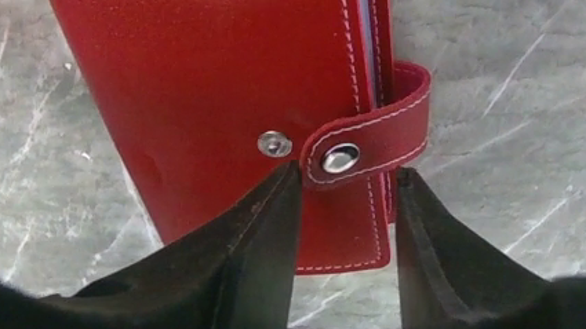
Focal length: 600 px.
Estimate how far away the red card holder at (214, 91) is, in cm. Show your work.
Real size ≈ 8.5 cm
Edges: (104, 121), (429, 88)
Size in the image = √((429 − 104)² + (121 − 88)²) = 327 px
Distance = focal length × real size / size in the image = 600 × 8.5 / 327 = 15.6 cm
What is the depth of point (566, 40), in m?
0.168
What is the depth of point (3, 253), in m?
0.208
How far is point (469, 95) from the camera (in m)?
0.178
